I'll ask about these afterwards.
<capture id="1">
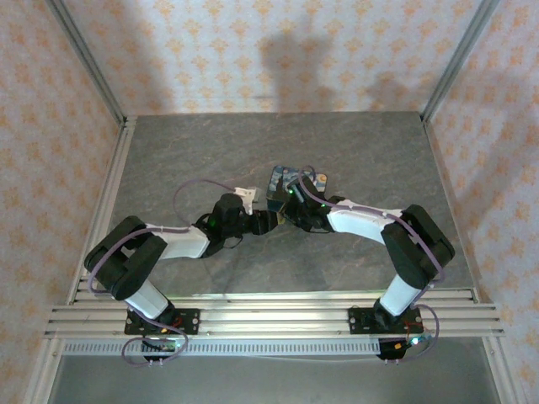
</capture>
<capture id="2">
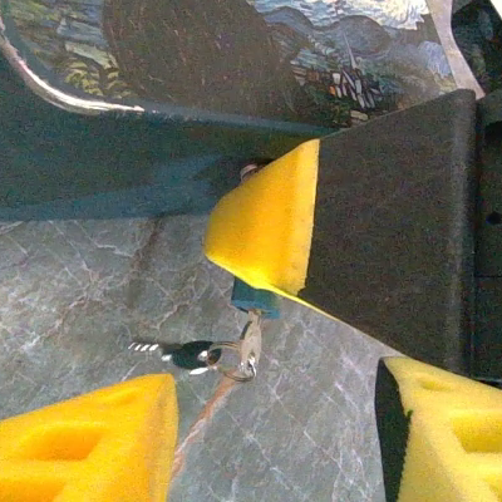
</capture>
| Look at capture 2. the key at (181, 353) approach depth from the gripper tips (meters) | 0.052 |
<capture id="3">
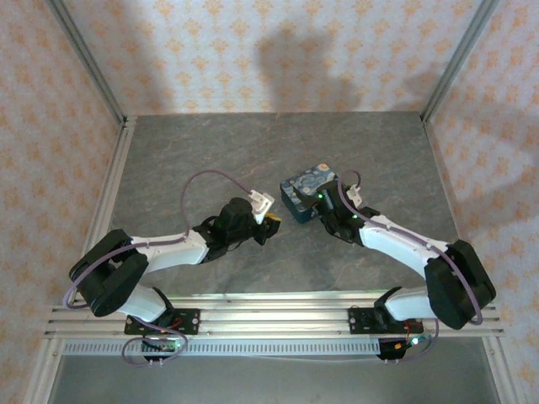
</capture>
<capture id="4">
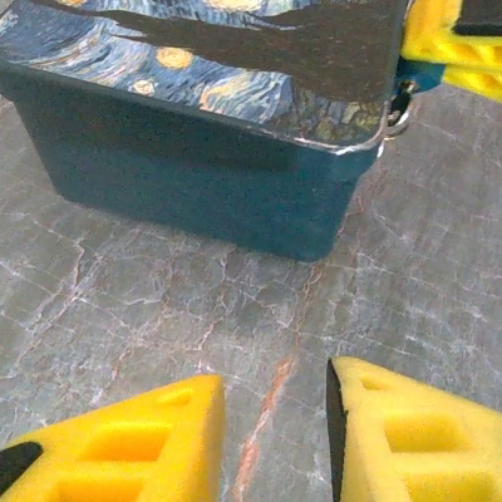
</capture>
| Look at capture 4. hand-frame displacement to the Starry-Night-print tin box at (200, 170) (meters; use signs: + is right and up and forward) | (-0.025, 0.010, 0.084) |
